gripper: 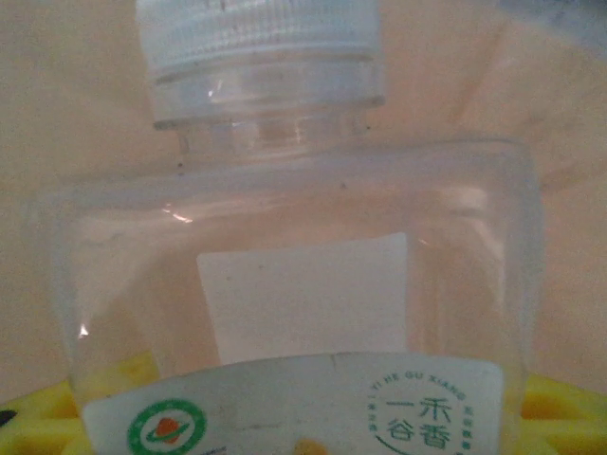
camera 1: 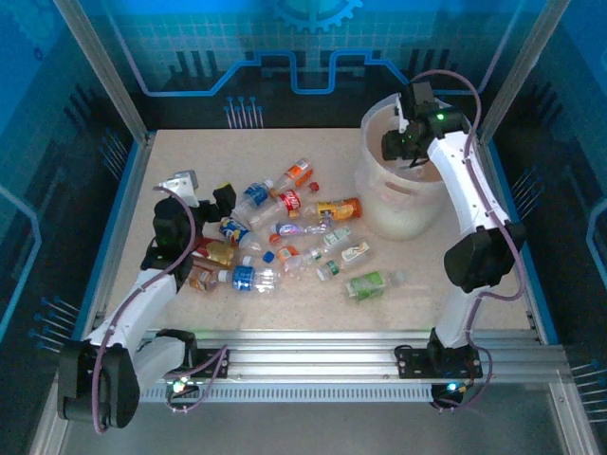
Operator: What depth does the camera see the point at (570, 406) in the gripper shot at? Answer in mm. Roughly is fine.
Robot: 62
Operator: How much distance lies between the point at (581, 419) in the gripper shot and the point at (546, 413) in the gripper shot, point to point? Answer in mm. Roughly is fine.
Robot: 5
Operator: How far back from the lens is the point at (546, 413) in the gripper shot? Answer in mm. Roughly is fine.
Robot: 63
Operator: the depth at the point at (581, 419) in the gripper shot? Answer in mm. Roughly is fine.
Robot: 59
